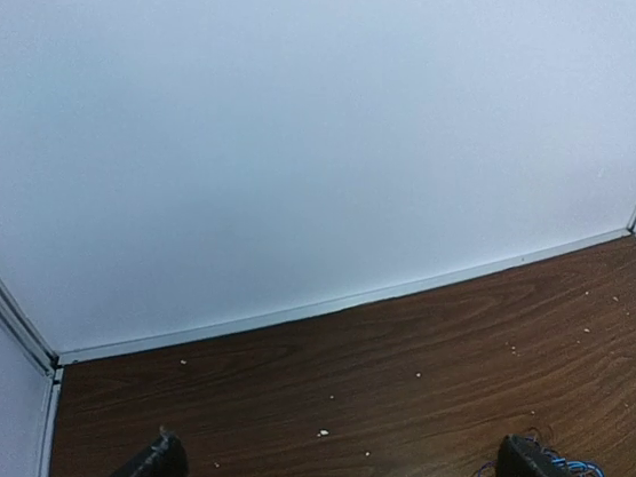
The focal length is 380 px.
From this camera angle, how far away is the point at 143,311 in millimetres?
502

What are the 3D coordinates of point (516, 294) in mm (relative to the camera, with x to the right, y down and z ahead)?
(309, 85, 541)

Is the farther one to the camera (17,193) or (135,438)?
(135,438)

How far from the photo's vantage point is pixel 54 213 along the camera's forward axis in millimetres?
384

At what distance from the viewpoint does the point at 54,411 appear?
0.416 m

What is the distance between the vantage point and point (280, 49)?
35.3cm

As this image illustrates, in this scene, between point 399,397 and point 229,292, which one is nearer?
point 399,397

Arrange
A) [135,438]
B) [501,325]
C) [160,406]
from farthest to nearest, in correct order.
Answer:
[501,325] → [160,406] → [135,438]

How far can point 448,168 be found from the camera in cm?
48.3

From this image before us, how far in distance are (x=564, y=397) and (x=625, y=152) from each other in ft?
1.541

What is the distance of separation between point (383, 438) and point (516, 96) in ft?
1.494

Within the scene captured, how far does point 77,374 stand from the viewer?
1.527 ft

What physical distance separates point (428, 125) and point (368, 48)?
0.403 ft

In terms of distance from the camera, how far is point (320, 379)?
45.4 centimetres

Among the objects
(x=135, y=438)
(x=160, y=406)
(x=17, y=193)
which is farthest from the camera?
(x=160, y=406)

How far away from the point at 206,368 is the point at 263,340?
0.287ft

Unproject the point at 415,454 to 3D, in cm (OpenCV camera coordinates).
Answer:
(10.5, 23.4, 36.4)

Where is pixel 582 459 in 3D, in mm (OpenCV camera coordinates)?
(307, 254, 322)

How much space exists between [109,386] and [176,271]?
190 mm

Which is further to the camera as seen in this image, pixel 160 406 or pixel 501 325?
pixel 501 325

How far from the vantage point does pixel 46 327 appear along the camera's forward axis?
474 mm

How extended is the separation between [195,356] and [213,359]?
2.8cm

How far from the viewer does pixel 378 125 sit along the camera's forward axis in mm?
426
